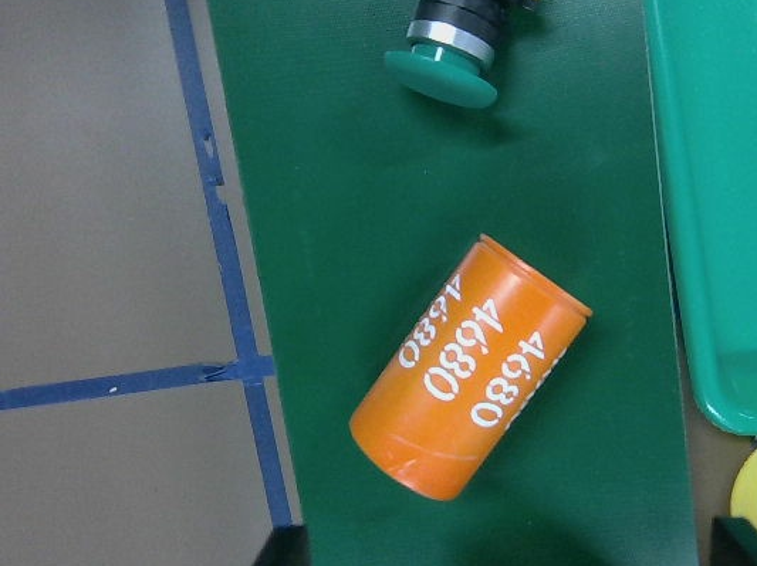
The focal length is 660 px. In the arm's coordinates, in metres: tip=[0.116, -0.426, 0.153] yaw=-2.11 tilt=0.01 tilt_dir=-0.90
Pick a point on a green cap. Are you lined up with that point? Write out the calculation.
Green cap: at (433, 71)
Spot straight below the gripper: (493, 456)
Gap right in the picture ≈ -0.016 m
Gap up in the picture ≈ 0.124 m
Picture right, in the arm's axes = (cos(yaw), sin(yaw)) = (cos(-2.11), sin(-2.11)) = (-0.513, -0.858)
Picture up, in the arm's axes = (-sin(yaw), cos(yaw)) = (0.858, -0.513)
Move = gap right * picture right + gap up * picture up = -0.016 * (-0.513, -0.858) + 0.124 * (0.858, -0.513) = (0.115, -0.050) m
New position = tip + move = (0.116, -0.426) + (0.115, -0.050) = (0.231, -0.476) m
Distance to move = sqrt(0.115^2 + (-0.050)^2) = 0.125 m
Lined up (within 0.02 m)? 0.125 >= 0.02, so no
